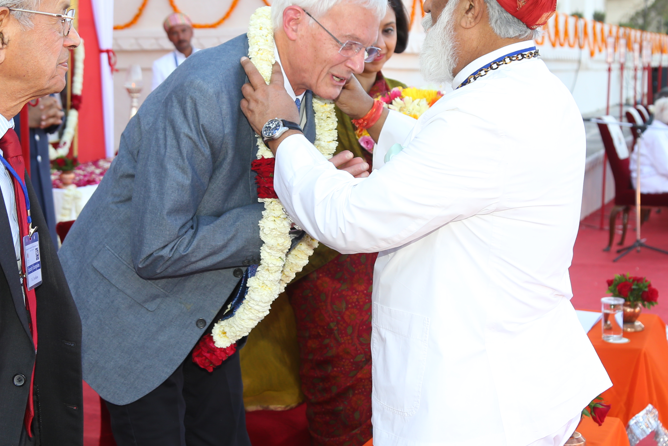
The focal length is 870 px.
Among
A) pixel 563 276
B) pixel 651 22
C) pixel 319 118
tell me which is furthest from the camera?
pixel 651 22

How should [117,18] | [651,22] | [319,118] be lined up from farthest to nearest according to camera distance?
[651,22] → [117,18] → [319,118]

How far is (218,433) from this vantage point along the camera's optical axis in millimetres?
2482

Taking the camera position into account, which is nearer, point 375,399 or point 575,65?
point 375,399

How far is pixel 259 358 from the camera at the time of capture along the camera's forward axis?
309 centimetres

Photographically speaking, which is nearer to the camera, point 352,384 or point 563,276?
point 563,276

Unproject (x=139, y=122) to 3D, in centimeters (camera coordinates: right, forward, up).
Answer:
(-48, 214, 25)

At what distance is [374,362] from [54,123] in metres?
4.08

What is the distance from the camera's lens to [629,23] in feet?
105

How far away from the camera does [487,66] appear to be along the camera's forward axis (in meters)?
1.91

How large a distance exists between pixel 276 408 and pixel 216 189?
1.24 m

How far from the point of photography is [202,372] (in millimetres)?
2401

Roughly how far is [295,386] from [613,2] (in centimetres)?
3778

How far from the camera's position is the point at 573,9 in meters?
32.5

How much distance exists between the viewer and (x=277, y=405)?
10.3ft

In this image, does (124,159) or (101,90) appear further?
(101,90)

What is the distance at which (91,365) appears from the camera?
2199mm

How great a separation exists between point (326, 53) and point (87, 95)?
666cm

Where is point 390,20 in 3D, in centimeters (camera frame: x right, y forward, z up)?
(23, 344, 81)

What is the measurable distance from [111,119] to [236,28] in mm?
2014

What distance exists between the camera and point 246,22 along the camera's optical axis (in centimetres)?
972

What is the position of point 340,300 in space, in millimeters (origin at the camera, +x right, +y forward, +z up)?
(23, 2789, -245)

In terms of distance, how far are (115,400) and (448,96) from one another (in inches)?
43.5
